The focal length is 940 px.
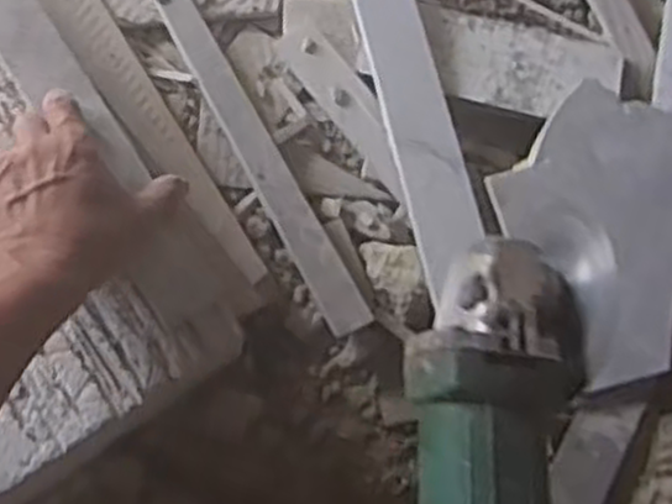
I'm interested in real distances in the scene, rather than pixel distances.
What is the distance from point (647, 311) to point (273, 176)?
285mm

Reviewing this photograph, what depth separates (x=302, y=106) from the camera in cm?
74.5

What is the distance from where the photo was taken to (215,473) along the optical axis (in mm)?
667

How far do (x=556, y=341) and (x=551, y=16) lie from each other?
0.40 meters

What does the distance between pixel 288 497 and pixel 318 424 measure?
52mm

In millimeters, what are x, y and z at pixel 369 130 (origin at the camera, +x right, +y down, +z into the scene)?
(24, -97, 735)

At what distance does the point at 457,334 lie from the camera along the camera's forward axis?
48.4 centimetres

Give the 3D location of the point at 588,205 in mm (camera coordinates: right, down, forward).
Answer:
(182, -38, 731)

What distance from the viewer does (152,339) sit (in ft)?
1.92

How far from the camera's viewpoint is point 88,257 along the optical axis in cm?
49.6

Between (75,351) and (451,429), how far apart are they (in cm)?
23.6

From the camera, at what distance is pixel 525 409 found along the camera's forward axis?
0.48 meters

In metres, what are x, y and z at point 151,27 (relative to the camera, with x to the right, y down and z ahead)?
(-0.153, -0.185, 0.744)

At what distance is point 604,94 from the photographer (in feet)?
2.47

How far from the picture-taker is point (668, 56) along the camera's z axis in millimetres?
782

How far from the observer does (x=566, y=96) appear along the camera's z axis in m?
0.76
